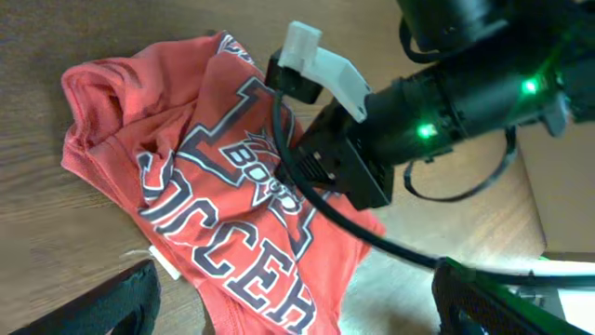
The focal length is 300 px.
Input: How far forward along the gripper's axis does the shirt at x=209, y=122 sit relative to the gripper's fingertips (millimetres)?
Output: Roughly 159 millimetres.
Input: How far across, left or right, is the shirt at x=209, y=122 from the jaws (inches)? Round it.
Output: 3 inches to the left.
